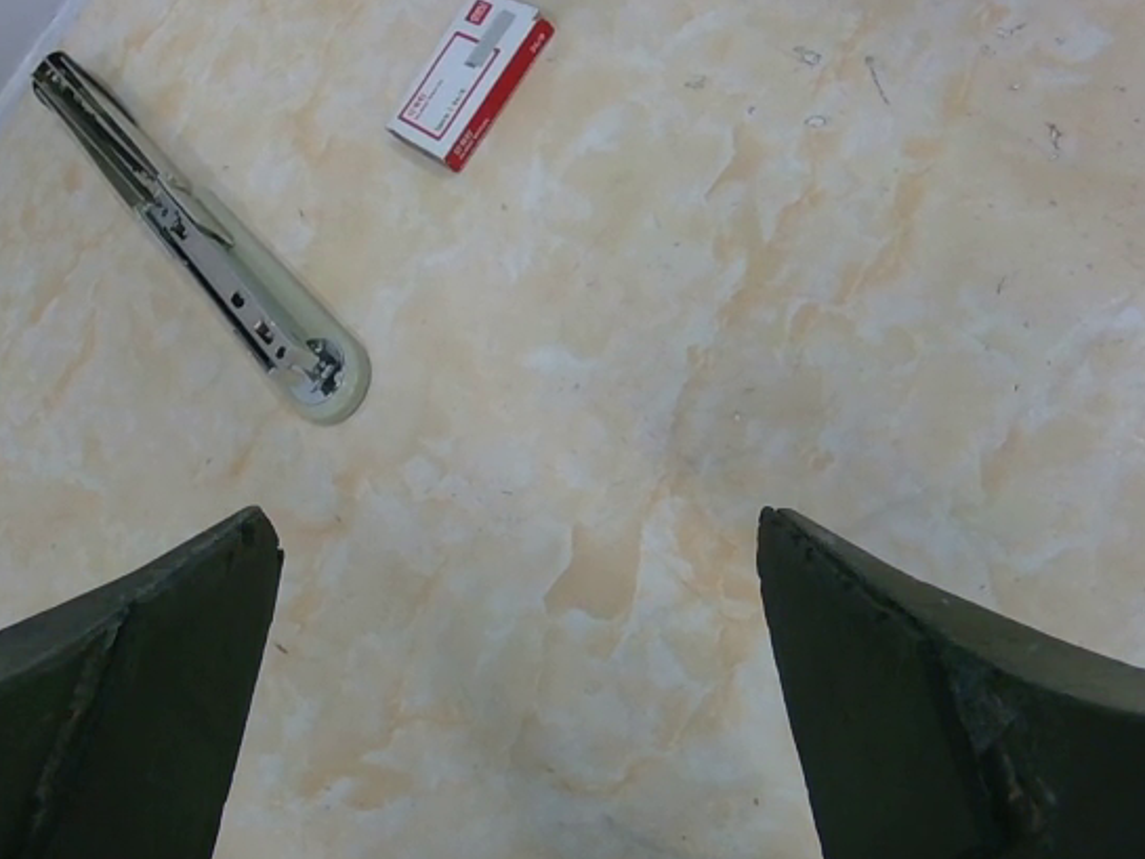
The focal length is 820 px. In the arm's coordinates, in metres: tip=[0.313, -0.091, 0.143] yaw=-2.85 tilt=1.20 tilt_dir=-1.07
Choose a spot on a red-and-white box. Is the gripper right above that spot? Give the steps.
Red-and-white box: pixel (498, 34)
Going straight down, the gripper lands at: (713, 582)
Error right in the picture: about -0.064 m
Error up in the picture: about 0.212 m
Picture right, in the arm's axes = (cos(yaw), sin(yaw)) = (cos(-2.85), sin(-2.85)) = (-0.958, -0.287)
Picture up, in the arm's axes = (-sin(yaw), cos(yaw)) = (0.287, -0.958)
Move = error right * picture right + error up * picture up = -0.064 * (-0.958, -0.287) + 0.212 * (0.287, -0.958) = (0.122, -0.185) m
Target = tip + move = (0.313, -0.091) + (0.122, -0.185) = (0.435, -0.276) m
Length of the move = sqrt(0.122^2 + (-0.185)^2) = 0.222 m
Lined up (within 0.02 m)? 0.222 >= 0.02, so no
